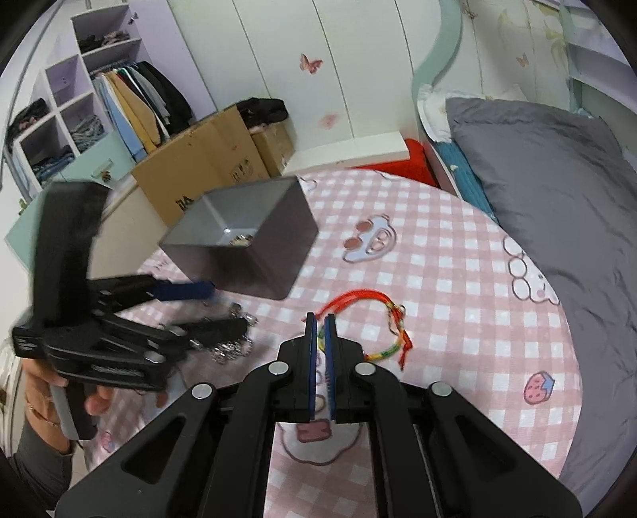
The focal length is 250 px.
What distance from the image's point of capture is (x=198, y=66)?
0.982 meters

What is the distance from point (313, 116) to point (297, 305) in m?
1.316

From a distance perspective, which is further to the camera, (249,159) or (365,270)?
(249,159)

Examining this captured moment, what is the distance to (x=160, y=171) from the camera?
0.769 meters

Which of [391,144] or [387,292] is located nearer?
[387,292]

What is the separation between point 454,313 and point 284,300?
0.454 ft

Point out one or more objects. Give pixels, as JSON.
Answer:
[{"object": "grey metal tin", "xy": [243, 243]}, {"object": "grey bed", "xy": [557, 179]}, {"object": "wardrobe shelf", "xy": [80, 99]}]

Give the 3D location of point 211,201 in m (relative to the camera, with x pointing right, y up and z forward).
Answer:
(-0.135, 0.074, 0.284)

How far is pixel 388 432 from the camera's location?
0.168 feet

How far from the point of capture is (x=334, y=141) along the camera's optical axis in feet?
4.315

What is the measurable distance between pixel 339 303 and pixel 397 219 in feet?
0.354

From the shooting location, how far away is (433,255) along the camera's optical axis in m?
0.194

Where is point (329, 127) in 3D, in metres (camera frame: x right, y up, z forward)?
(0.067, 0.750, 1.254)

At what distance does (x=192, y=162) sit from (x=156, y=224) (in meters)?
0.425

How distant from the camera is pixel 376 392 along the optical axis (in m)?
0.067

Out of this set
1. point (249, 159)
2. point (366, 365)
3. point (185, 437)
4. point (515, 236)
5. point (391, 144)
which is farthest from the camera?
point (391, 144)

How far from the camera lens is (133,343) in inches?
3.61

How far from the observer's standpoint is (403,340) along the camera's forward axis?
6.04 inches
